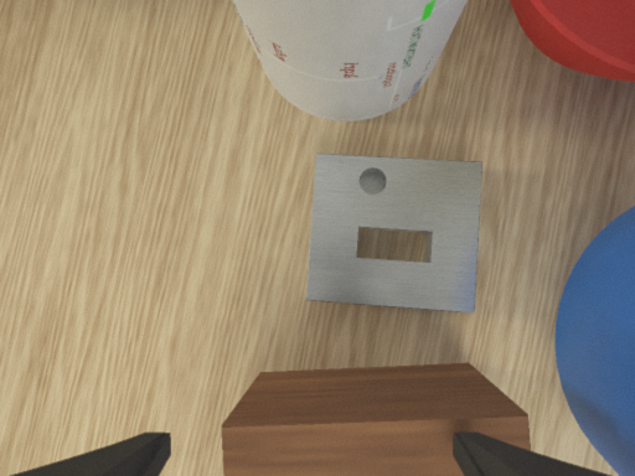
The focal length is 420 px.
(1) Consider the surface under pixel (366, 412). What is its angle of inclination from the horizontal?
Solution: 90 deg
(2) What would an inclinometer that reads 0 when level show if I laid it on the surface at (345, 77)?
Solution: 90 deg
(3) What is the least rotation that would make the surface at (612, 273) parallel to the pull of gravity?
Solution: 7 deg
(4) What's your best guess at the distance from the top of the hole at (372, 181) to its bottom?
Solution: 1.1 cm
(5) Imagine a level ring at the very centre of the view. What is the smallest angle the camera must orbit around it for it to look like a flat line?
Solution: 85 deg
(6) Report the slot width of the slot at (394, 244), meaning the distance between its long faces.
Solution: 1.4 cm
